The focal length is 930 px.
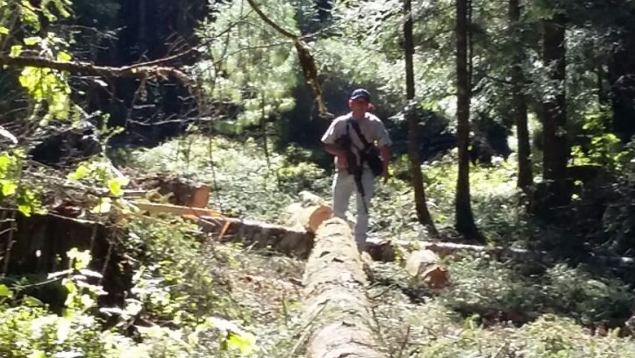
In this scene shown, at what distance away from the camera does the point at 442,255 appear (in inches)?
534

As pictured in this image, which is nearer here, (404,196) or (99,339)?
(99,339)

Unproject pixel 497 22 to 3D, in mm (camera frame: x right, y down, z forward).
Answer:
(3117, -2706, 16116)

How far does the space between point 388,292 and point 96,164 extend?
15.6 ft

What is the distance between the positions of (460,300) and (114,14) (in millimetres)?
17719

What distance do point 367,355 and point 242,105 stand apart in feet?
57.5

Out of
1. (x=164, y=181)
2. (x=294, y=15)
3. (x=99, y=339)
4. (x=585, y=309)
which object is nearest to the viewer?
(x=99, y=339)

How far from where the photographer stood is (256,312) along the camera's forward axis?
838 centimetres

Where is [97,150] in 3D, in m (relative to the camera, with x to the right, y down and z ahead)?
(-2.04, -0.26, 8.69)

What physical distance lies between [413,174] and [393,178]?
4126 mm

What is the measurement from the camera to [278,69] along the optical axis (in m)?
23.9

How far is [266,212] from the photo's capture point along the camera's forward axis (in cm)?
1587

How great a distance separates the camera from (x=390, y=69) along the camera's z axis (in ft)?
60.7

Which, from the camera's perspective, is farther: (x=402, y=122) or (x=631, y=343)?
(x=402, y=122)

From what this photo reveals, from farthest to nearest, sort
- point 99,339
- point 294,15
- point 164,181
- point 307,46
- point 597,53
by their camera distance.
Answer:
point 294,15 > point 597,53 > point 164,181 > point 99,339 > point 307,46

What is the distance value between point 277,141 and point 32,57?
68.8 ft

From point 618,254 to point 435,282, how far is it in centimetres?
372

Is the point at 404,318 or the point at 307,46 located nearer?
the point at 307,46

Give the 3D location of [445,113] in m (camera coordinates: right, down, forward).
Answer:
(2.61, -1.33, 18.95)

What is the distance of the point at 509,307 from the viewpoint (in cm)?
1070

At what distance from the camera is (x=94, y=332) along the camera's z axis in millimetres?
5562

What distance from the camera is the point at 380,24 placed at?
16.5 metres

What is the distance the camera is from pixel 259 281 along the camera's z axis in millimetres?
9848
